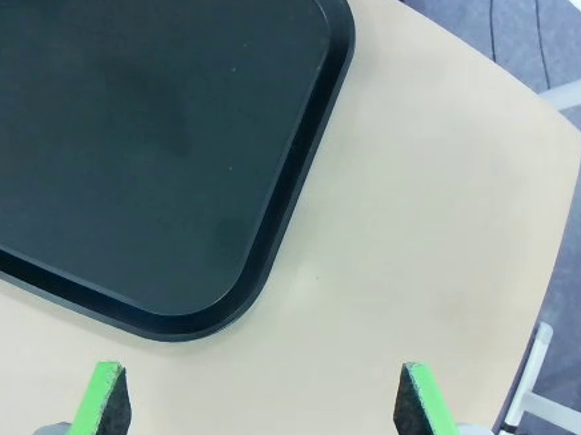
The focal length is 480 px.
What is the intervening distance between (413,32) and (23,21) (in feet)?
0.917

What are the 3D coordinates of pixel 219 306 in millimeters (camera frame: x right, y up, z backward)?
(-44, -55, -291)

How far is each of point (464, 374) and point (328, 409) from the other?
0.372 ft

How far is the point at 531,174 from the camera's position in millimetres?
367

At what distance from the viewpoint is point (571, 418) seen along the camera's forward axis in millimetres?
1140

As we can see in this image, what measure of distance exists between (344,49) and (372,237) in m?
0.130

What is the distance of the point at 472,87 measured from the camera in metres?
0.353

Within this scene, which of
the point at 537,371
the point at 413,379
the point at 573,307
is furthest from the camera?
the point at 573,307

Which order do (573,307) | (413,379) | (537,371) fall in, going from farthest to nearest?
(573,307)
(537,371)
(413,379)

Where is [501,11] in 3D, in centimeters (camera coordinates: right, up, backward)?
(70.7, 69.0, -140.3)

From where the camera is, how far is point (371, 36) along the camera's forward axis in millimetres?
331

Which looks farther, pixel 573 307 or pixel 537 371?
pixel 573 307

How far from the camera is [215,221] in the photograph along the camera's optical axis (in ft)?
0.969

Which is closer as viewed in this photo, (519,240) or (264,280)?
(264,280)

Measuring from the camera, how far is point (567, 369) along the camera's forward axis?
1412 millimetres

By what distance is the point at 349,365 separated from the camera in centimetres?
31.9

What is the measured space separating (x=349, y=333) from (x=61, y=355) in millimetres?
190

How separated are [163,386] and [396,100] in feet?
0.828

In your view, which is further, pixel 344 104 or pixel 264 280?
pixel 344 104

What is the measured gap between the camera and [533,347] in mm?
1336

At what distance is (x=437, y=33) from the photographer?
1.137ft

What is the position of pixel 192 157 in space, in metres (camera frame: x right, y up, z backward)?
(-0.060, 0.037, -0.293)

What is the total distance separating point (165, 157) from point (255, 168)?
5.6 centimetres
